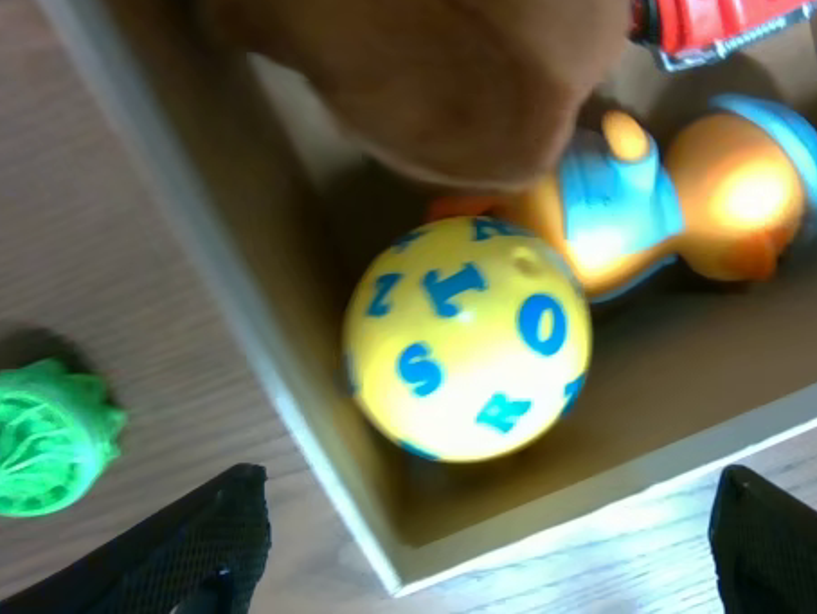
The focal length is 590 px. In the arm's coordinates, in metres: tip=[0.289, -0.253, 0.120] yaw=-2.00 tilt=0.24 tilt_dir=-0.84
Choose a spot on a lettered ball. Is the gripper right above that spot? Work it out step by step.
Lettered ball: at (466, 319)
Spot straight below the gripper: (459, 394)
Gap right in the image ≈ 0.002 m
Gap up in the image ≈ 0.016 m
Image right, in the arm's axes = (cos(yaw), sin(yaw)) = (cos(-2.00), sin(-2.00)) = (-0.416, -0.909)
Image up, in the arm's axes = (-sin(yaw), cos(yaw)) = (0.909, -0.416)
Move = gap right × image right + gap up × image up = 0.002 × (-0.416, -0.909) + 0.016 × (0.909, -0.416) = (0.014, -0.008) m
New position = tip + move = (0.289, -0.253) + (0.014, -0.008) = (0.303, -0.261) m
Distance to move = √(0.014² + (-0.008)²) = 0.016 m
Lined up (within 0.02 m)? 0.016 < 0.02, so yes
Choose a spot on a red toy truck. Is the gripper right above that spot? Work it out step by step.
Red toy truck: at (706, 8)
Spot straight below the gripper: (459, 394)
Gap right in the image ≈ 0.068 m
Gap up in the image ≈ 0.093 m
Image right, in the arm's axes = (cos(yaw), sin(yaw)) = (cos(-2.00), sin(-2.00)) = (-0.416, -0.909)
Image up, in the arm's axes = (-sin(yaw), cos(yaw)) = (0.909, -0.416)
Move = gap right × image right + gap up × image up = 0.068 × (-0.416, -0.909) + 0.093 × (0.909, -0.416) = (0.056, -0.101) m
New position = tip + move = (0.289, -0.253) + (0.056, -0.101) = (0.345, -0.354) m
Distance to move = √(0.056² + (-0.101)²) = 0.115 m
Lined up (within 0.02 m)? 0.115 ≥ 0.02, so no
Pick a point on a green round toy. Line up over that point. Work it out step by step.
Green round toy: at (22, 433)
Spot straight below the gripper: (459, 394)
Gap right in the image ≈ -0.141 m
Gap up in the image ≈ -0.037 m
Image right, in the arm's axes = (cos(yaw), sin(yaw)) = (cos(-2.00), sin(-2.00)) = (-0.416, -0.909)
Image up, in the arm's axes = (-sin(yaw), cos(yaw)) = (0.909, -0.416)
Move = gap right × image right + gap up × image up = -0.141 × (-0.416, -0.909) + (-0.037) × (0.909, -0.416) = (0.025, 0.144) m
New position = tip + move = (0.289, -0.253) + (0.025, 0.144) = (0.314, -0.109) m
Distance to move = √(0.025² + 0.144²) = 0.146 m
Lined up before the move (within 0.02 m)? 0.146 ≥ 0.02, so no
